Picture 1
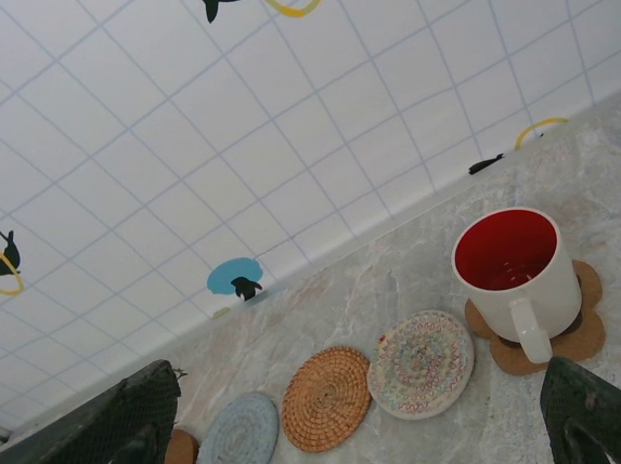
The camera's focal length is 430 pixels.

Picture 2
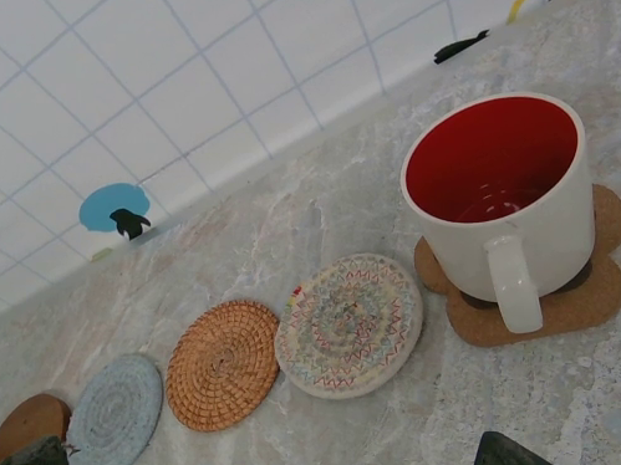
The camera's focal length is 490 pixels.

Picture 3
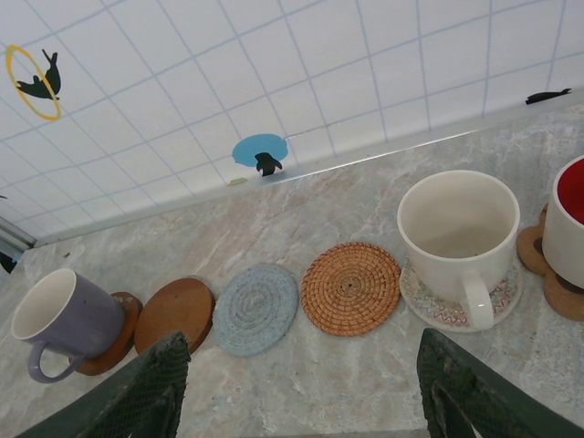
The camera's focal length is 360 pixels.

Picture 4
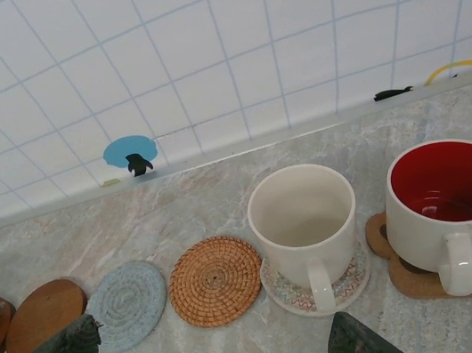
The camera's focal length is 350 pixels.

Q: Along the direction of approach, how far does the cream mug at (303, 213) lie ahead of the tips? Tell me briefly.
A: Something like 22.1 cm.
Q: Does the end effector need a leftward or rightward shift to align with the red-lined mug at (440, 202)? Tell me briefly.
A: For the red-lined mug at (440, 202), it's right.
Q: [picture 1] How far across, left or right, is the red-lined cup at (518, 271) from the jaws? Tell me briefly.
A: Maybe 14.9 cm to the right.
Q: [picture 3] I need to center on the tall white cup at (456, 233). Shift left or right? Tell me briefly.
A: Looks like right.
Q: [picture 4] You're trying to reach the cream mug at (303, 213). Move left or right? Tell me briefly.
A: Looks like right.
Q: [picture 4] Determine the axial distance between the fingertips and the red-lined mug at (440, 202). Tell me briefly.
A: Estimated 22.7 cm.
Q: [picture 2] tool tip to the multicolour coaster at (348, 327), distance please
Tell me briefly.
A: 23.8 cm away.
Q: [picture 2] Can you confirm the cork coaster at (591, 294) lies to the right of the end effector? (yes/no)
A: Yes.
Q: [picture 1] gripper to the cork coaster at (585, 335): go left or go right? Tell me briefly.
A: From what I can see, right.
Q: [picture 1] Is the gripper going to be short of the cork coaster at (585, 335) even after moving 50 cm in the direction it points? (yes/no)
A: No.
